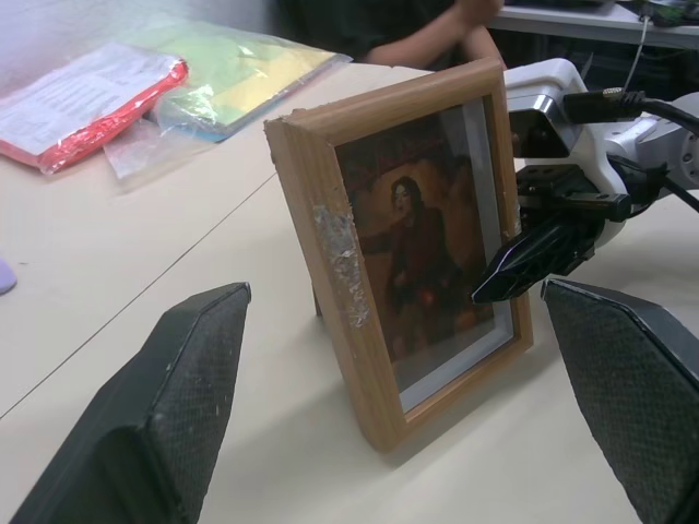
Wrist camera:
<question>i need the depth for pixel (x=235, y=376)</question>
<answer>Approx. 88 mm.</answer>
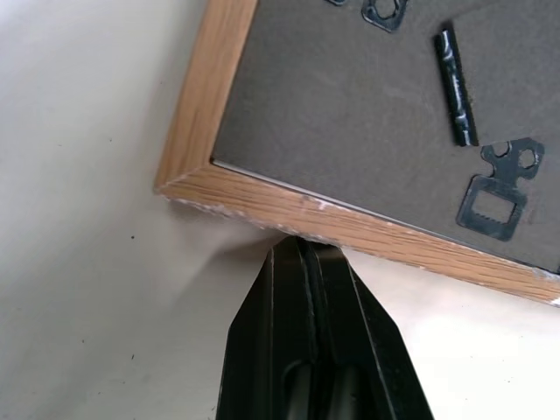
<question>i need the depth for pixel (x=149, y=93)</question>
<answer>Approx. 92 mm.</answer>
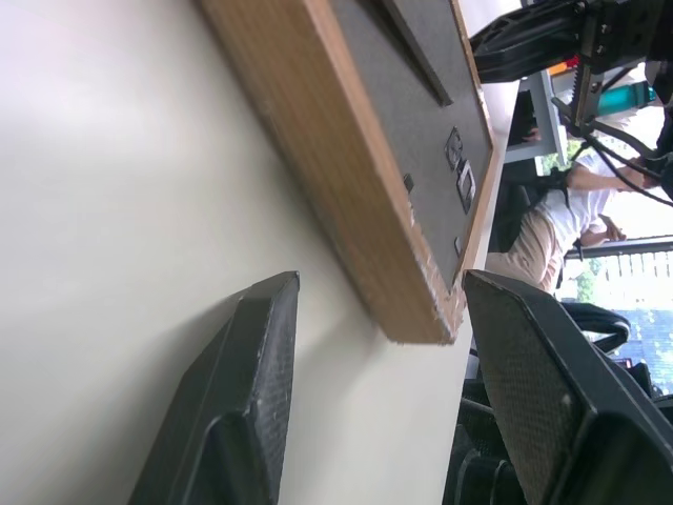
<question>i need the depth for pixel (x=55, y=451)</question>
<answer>Approx. 63 mm.</answer>
